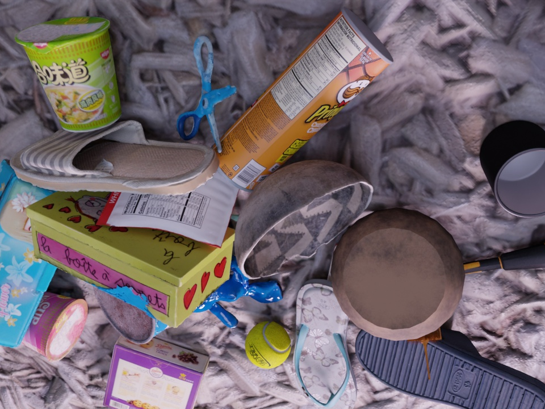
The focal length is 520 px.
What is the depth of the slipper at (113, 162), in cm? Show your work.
Edges: (10, 159), (218, 164)
True size across the line of sight ≈ 23.7 cm
Size in the image = √((218 − 10)² + (164 − 159)²) = 208 px
Depth = focal length × true size / size in the image = 520 × 23.7 / 208 = 59.2 cm
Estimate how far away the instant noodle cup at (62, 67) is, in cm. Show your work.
Edges: (63, 17), (79, 132)
True size across the line of sight ≈ 13.1 cm
Size in the image = √((79 − 63)² + (132 − 17)²) = 116 px
Depth = focal length × true size / size in the image = 520 × 13.1 / 116 = 58.7 cm
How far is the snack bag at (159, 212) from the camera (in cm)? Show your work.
Edges: (113, 192), (231, 214)
True size across the line of sight ≈ 14.2 cm
Size in the image = √((231 − 113)² + (214 − 192)²) = 120 px
Depth = focal length × true size / size in the image = 520 × 14.2 / 120 = 61.5 cm
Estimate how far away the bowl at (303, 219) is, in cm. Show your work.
Edges: (239, 268), (358, 173)
True size across the line of sight ≈ 17.7 cm
Size in the image = √((358 − 239)² + (268 − 173)²) = 152 px
Depth = focal length × true size / size in the image = 520 × 17.7 / 152 = 60.6 cm
